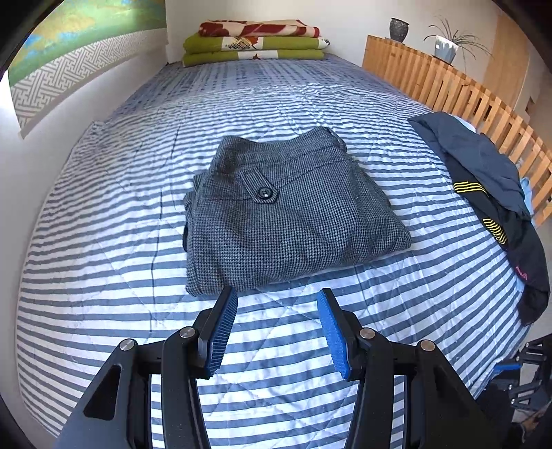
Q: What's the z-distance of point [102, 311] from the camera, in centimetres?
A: About 22.3 centimetres.
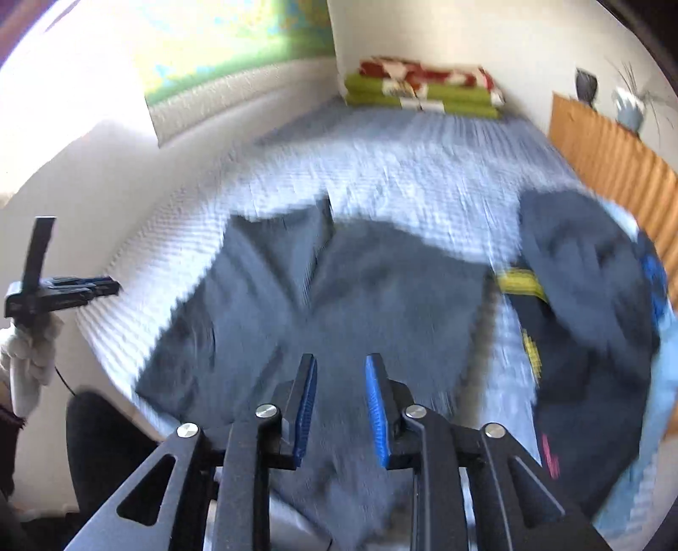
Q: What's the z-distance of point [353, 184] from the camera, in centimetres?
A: About 53.9 centimetres.
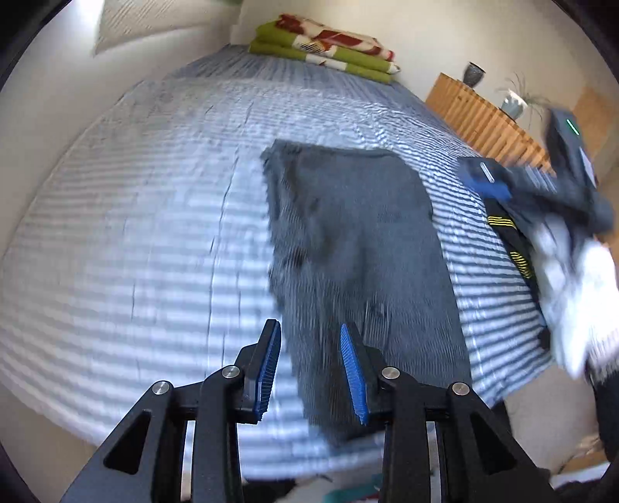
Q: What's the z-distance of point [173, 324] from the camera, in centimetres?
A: About 20.6 centimetres.
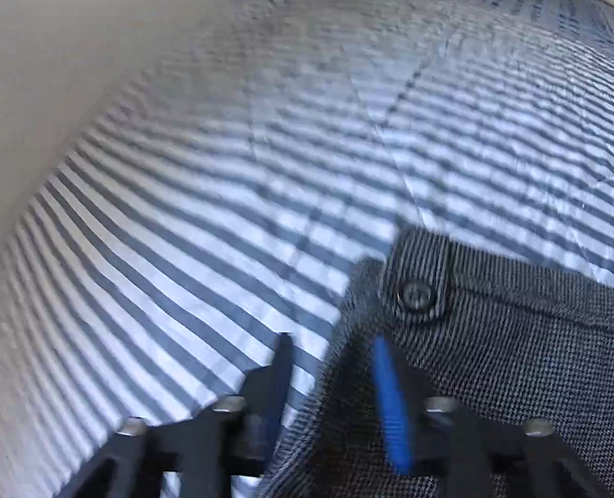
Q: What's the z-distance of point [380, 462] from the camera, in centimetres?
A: About 12.7 centimetres.
